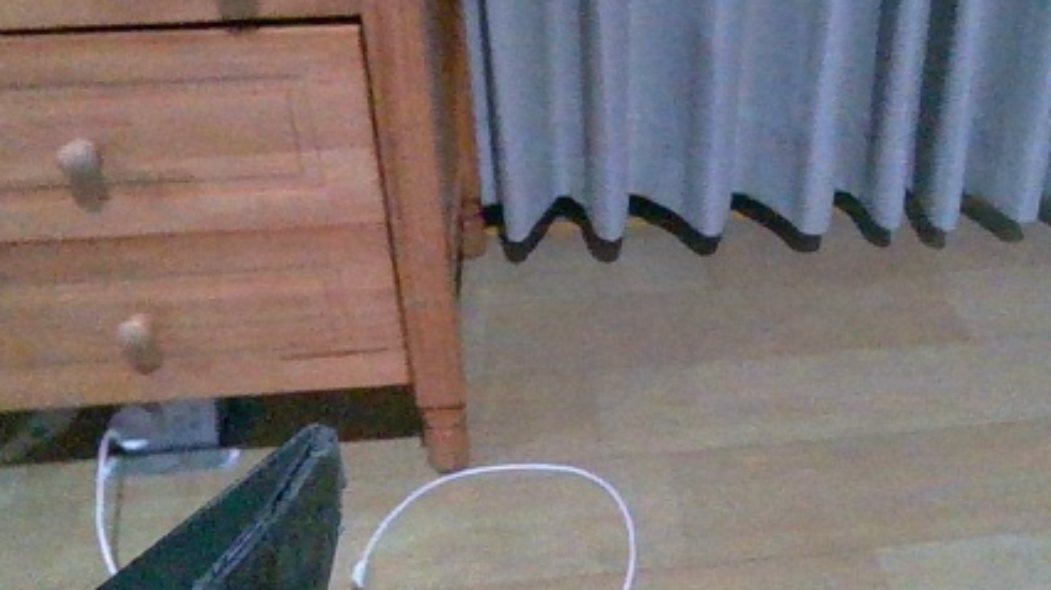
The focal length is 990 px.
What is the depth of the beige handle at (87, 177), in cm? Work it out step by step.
True size ≈ 4.9 cm
Edge pixels: (71, 140), (100, 206)
Size in pixels = √((100 - 71)² + (206 - 140)²) = 72 px
Depth = focal length · true size / size in pixels = 990 · 4.9 / 72 = 67.4 cm
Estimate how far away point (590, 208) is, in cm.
110.1
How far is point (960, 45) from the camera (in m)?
1.01
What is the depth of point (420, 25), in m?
0.64
